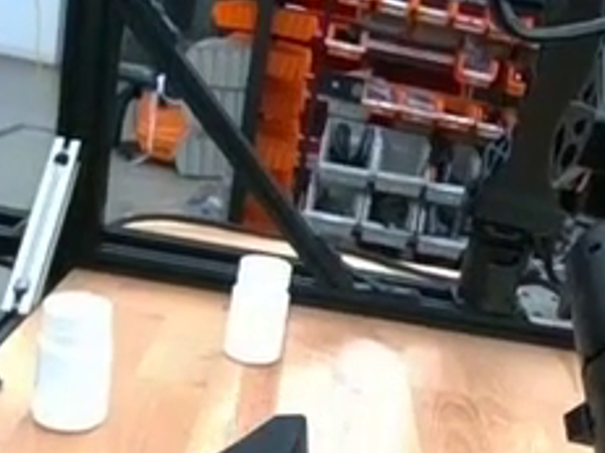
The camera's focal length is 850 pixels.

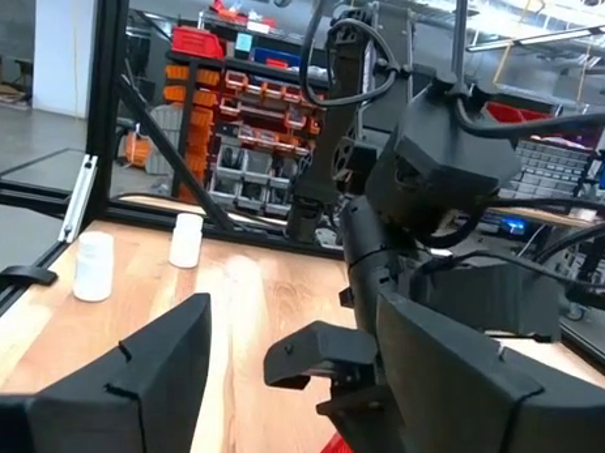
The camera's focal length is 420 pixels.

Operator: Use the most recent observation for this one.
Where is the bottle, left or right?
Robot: Left
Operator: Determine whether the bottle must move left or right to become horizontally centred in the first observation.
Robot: Right
